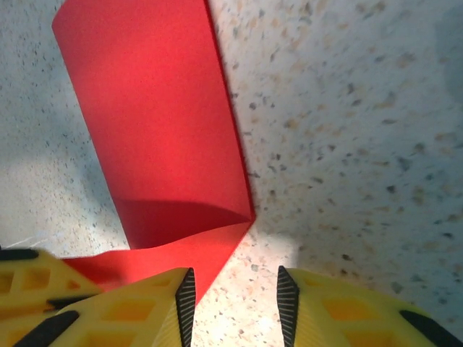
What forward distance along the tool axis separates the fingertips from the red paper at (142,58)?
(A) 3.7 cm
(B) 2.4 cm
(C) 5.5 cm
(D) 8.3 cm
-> C
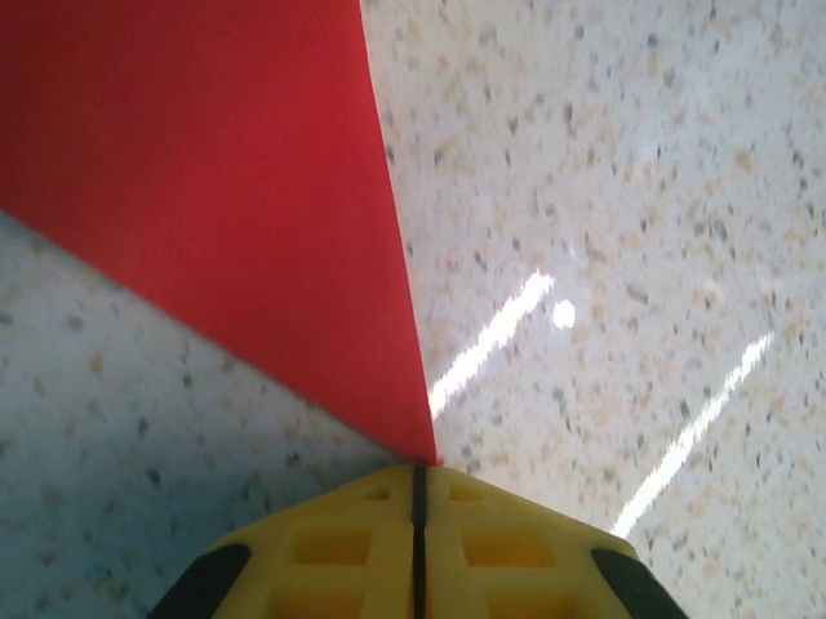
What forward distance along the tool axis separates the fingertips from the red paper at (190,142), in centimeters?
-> 1.1 cm
